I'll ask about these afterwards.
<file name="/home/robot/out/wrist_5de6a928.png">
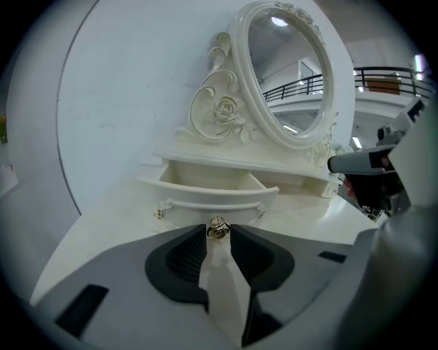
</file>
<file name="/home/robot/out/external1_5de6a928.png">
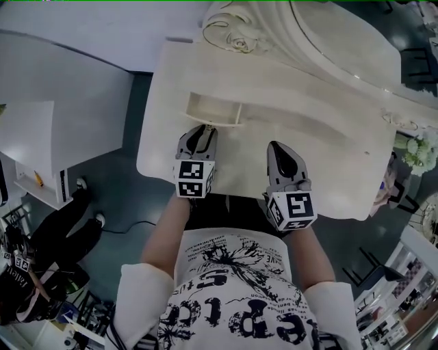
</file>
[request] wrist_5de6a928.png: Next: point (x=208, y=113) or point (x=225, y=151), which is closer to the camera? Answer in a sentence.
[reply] Looking at point (x=208, y=113) and point (x=225, y=151), what sits nearer the lens is point (x=208, y=113).
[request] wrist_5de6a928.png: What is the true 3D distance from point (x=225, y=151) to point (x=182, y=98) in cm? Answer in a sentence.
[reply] A straight line from point (x=225, y=151) to point (x=182, y=98) would be 19.6 centimeters long.
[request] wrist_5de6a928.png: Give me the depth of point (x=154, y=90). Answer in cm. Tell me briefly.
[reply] Looking through the camera, point (x=154, y=90) is about 21.6 centimeters away.
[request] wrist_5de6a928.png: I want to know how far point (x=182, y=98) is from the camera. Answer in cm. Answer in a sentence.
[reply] The distance from the camera to point (x=182, y=98) comes out to 24.3 centimeters.
